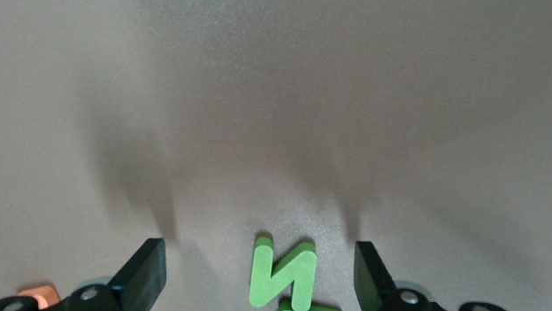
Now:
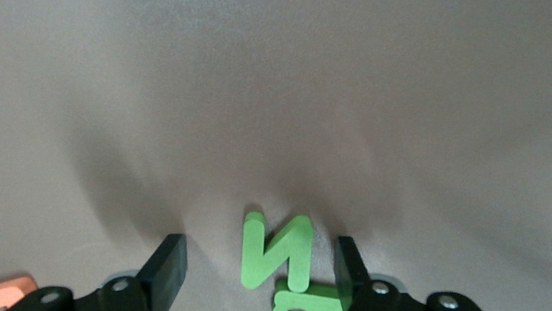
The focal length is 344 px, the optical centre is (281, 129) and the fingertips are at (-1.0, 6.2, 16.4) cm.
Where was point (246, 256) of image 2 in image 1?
[255, 278]
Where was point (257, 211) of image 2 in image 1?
[267, 236]
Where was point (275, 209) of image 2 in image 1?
[283, 235]
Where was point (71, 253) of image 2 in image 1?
[91, 266]
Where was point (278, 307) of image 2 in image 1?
out of view
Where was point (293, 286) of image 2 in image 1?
[296, 306]
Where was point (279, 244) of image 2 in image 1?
[286, 268]
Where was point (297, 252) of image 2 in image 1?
[302, 277]
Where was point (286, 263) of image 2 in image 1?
[290, 286]
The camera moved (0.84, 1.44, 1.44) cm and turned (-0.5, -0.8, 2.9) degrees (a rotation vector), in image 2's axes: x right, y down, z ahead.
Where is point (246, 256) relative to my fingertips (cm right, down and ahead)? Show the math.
Same point in image 1: (255, 278)
Lens distortion: small
Corrected for the turn = (255, 278) rotated by (0.5, 0.8, -2.9) degrees = (267, 275)
Parallax in x = 267 − 246 = 21 px
Pixels from centre = 267 − 281 = -14 px
Depth = (focal length × move right − pixels from centre × move ahead) ÷ parallax = (344 × 0.84 − (-14) × 1.44) ÷ 21 = (288.96 − (-20.16)) ÷ 21 = 309.12 ÷ 21 = 14.7 cm
Right of the camera = (x − centre x) × depth ÷ focal length = (246 − 281) × 14.7 ÷ 344 = -1.5 cm
Down from the camera = (y − centre y) × depth ÷ focal length = (256 − 129) × 14.7 ÷ 344 = 5.4 cm
From the fingertips = (right, down, depth) − fingertips = (-1.5, 5.4, 14.7) − (-1.0, 6.2, 16.4) = (-0.5, -0.8, -1.7) cm
Would the fingertips close on that exact spot? yes
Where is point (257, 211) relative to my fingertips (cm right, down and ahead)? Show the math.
Same point in image 1: (267, 236)
Lens distortion: small
Corrected for the turn = (267, 236) rotated by (0.5, 0.8, -2.9) degrees = (277, 233)
Parallax in y = 233 − 211 = 22 px
Pixels from centre = 233 − 129 = 104 px
Depth = (focal length × move down − pixels from centre × move ahead) ÷ parallax = (344 × 1.44 − 104 × 1.44) ÷ 22 = (495.36 − 149.76) ÷ 22 = 345.6 ÷ 22 = 15.7 cm
Right of the camera = (x − centre x) × depth ÷ focal length = (257 − 281) × 15.7 ÷ 344 = -1.1 cm
Down from the camera = (y − centre y) × depth ÷ focal length = (211 − 129) × 15.7 ÷ 344 = 3.7 cm
From the fingertips = (right, down, depth) − fingertips = (-1.1, 3.7, 15.7) − (-1.0, 6.2, 16.4) = (-0.1, -2.5, -0.7) cm
Would the fingertips close on that exact spot? no
